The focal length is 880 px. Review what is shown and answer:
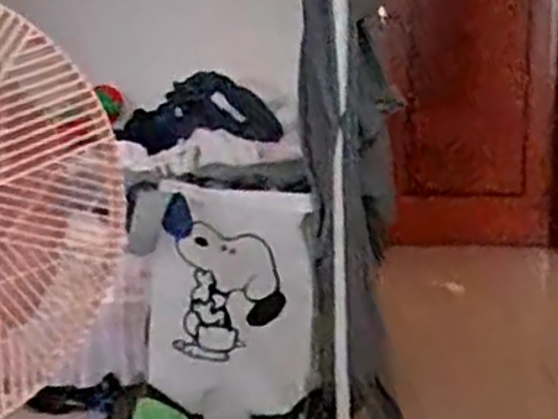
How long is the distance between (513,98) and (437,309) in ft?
1.626

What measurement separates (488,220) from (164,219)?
0.763 meters

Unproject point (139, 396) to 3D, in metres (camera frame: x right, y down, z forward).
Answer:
(-0.282, 0.379, 1.793)

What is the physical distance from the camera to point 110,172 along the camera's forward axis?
0.750m

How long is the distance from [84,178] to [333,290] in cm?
111.4

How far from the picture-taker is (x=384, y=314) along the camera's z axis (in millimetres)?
1921

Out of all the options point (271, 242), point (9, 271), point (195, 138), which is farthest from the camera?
point (195, 138)

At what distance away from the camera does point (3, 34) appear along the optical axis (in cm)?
67.8

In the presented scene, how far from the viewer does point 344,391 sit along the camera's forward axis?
1764mm

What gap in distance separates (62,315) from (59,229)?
74 millimetres

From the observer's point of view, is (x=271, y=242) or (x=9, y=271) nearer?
(x=9, y=271)

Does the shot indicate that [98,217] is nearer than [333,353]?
Yes

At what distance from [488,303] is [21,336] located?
1405 millimetres

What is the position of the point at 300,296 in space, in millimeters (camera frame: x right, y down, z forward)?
(44, 172, 1731)

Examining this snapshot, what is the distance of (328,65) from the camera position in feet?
6.207

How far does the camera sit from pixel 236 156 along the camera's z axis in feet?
8.010

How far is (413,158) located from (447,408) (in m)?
0.561

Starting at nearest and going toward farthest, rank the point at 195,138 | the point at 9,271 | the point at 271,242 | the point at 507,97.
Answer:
the point at 9,271
the point at 271,242
the point at 507,97
the point at 195,138

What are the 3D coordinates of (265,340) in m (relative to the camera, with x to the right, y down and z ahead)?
(-0.026, 0.264, 1.773)

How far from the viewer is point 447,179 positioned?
1.909 m

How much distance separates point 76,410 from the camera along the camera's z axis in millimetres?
1893

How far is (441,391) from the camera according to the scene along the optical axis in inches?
76.30

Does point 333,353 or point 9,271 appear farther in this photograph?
point 333,353
